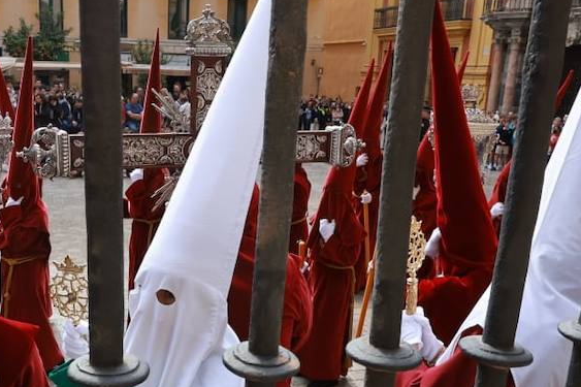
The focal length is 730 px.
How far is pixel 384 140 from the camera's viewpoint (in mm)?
1005

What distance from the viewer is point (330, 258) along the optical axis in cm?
537

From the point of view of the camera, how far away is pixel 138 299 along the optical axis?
195cm

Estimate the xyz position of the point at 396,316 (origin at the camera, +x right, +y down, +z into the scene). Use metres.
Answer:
(0.15, 0.17, 1.06)

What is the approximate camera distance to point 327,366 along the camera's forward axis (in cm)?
530

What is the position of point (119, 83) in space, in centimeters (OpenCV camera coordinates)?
(-19, -12, 82)

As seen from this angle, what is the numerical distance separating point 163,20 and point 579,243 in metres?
26.8

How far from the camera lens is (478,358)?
43.2 inches

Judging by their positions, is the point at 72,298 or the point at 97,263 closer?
the point at 97,263

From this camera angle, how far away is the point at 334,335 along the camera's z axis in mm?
5304

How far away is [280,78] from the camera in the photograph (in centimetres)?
93

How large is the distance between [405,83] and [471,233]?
189 cm

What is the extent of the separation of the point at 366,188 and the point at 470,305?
3.78 meters

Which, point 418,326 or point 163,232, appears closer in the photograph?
point 163,232

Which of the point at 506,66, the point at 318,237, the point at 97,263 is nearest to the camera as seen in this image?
the point at 97,263

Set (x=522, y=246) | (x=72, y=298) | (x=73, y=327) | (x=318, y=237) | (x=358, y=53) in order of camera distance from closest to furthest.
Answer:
(x=522, y=246) → (x=73, y=327) → (x=72, y=298) → (x=318, y=237) → (x=358, y=53)

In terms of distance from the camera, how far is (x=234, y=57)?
1736 mm

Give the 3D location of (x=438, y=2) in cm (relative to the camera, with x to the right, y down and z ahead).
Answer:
(19, -25, 103)

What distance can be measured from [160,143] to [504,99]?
18428 millimetres

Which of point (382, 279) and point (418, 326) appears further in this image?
point (418, 326)

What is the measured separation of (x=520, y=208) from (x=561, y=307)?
1.29m

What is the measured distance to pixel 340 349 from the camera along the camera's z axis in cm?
531

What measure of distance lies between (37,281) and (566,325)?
4.86 m
